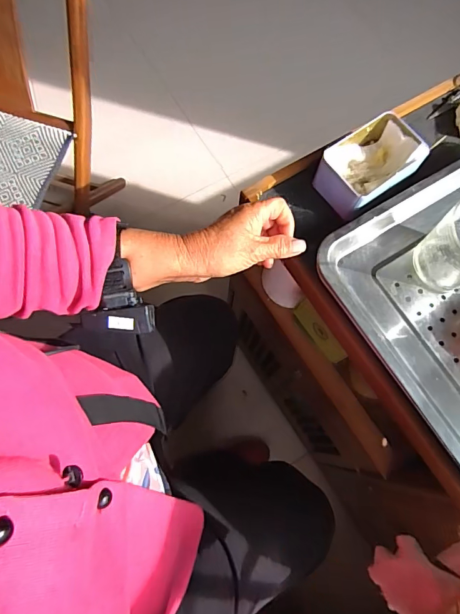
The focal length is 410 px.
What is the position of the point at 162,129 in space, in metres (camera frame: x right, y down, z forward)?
(-0.223, -0.583, 1.360)

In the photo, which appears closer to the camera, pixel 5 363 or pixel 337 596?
pixel 5 363

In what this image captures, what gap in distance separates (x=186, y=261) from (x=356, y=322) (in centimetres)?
18.8

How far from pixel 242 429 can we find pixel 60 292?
791 millimetres

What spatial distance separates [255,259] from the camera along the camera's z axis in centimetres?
41.4

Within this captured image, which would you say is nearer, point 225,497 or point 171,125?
point 225,497

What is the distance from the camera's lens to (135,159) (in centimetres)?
132.8

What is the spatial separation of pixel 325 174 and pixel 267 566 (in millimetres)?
483

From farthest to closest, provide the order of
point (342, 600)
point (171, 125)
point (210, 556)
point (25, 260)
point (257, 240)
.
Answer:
1. point (171, 125)
2. point (342, 600)
3. point (210, 556)
4. point (257, 240)
5. point (25, 260)

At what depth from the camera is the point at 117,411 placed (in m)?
0.409

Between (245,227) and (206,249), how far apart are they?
0.044 meters

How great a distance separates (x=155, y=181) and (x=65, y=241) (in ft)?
3.325

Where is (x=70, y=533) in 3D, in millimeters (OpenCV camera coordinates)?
(-93, 132, 241)

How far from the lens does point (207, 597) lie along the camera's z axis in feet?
1.506

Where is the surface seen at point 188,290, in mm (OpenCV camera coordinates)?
(-72, -29, 713)

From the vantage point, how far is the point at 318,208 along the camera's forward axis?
1.719 ft

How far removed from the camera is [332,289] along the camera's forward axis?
1.433 feet

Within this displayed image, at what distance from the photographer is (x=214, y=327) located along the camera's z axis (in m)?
0.756

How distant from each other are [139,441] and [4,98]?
87.1cm

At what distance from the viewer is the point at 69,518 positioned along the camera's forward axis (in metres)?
0.242

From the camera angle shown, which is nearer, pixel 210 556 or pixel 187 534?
pixel 187 534

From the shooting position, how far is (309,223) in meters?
0.517

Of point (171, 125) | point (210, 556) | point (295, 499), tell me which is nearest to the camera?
point (210, 556)
